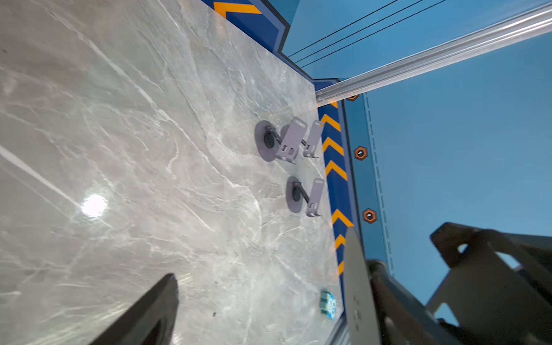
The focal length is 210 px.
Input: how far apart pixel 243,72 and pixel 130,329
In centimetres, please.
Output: about 41.6 cm
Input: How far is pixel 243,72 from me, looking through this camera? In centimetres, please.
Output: about 41.2 cm
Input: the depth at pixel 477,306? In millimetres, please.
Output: about 113 mm
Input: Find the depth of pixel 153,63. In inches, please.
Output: about 10.4 in
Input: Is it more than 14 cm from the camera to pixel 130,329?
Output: no
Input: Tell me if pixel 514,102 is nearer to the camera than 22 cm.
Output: no
